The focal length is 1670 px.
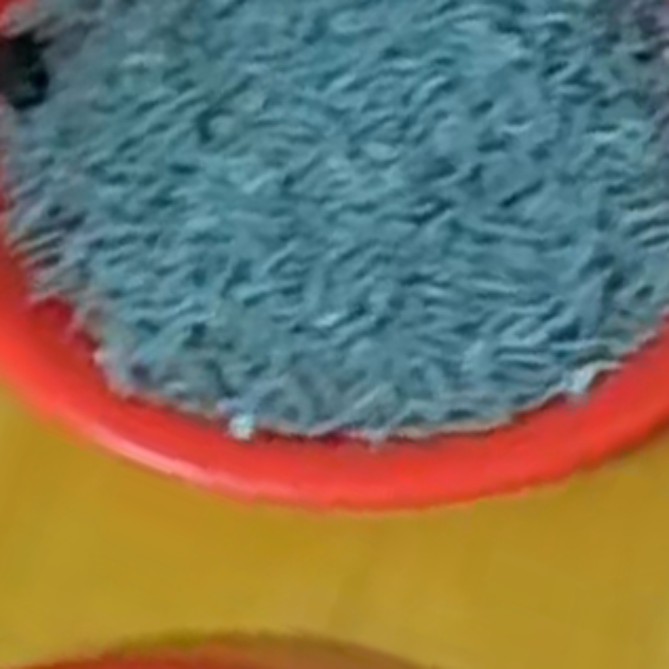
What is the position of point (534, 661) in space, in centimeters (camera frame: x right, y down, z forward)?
(4.3, 7.0, 36.4)

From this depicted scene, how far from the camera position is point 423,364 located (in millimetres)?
379

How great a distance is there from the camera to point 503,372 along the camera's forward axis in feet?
1.233

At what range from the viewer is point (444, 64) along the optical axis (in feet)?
1.327

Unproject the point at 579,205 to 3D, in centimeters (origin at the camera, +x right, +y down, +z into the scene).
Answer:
(5.8, -3.1, 39.5)

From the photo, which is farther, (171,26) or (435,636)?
(171,26)

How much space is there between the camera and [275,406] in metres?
0.377

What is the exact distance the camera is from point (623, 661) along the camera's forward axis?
1.207ft

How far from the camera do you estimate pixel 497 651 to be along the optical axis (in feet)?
1.191

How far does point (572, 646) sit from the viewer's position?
1.198ft

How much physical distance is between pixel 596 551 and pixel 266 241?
102mm

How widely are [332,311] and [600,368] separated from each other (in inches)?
2.46

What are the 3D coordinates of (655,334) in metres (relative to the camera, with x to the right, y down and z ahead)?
(0.075, 0.000, 0.386)

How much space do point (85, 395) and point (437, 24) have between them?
127 mm

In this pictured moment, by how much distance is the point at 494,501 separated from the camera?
1.177ft

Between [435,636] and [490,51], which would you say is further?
[490,51]

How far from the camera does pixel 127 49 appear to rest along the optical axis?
43.0cm

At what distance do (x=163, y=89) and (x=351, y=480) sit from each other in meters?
0.119

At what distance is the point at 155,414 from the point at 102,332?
0.028 meters

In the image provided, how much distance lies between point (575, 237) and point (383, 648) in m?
0.105
